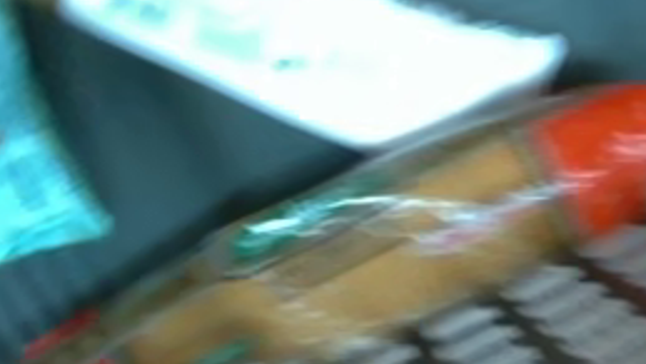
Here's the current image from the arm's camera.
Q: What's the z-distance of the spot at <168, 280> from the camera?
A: 34.2 cm
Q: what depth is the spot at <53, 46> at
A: 35.8 cm
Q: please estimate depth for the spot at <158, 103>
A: 36.1 cm
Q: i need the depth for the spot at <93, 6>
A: 31.9 cm
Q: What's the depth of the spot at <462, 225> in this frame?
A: 31.2 cm
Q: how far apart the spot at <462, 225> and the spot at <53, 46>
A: 18.6 cm
